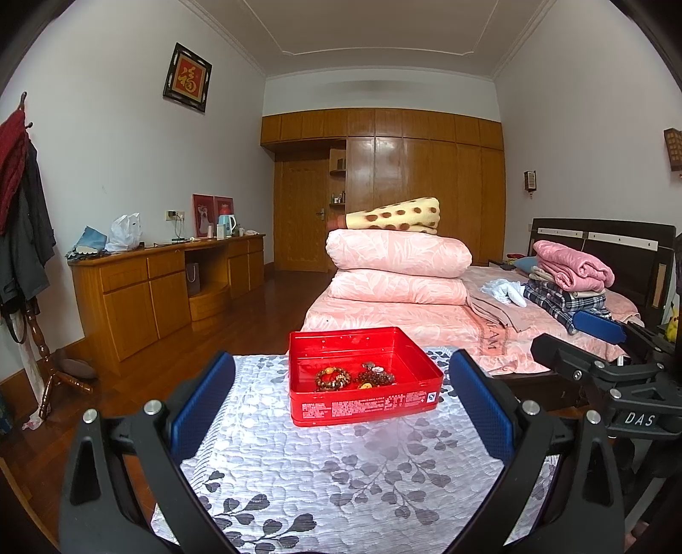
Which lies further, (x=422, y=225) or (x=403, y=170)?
(x=403, y=170)

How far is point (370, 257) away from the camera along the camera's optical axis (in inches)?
43.91

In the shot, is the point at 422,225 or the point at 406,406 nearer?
the point at 406,406

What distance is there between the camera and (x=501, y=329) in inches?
35.09

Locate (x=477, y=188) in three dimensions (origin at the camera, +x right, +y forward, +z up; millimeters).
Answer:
(1896, 3190, 1299)

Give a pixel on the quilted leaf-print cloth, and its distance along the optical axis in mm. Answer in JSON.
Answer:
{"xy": [341, 468], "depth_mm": 275}

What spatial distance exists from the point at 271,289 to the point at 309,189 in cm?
191.9

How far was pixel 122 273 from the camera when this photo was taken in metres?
1.106

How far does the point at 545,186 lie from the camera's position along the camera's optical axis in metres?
2.091

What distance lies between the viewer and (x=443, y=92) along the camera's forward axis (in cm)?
296.9

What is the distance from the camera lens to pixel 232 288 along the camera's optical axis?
2.380 m

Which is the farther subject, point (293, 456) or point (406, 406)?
point (406, 406)

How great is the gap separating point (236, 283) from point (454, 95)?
12.899 ft

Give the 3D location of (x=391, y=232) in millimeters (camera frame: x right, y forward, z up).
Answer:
(214, 1136, 210)

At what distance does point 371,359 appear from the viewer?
57.5 centimetres

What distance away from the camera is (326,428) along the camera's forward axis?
35.6cm

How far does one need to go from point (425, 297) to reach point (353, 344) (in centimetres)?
63.7

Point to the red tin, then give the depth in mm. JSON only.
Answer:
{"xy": [362, 374], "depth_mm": 475}

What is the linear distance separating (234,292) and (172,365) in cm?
127.4

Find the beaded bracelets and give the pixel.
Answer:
(332, 378)
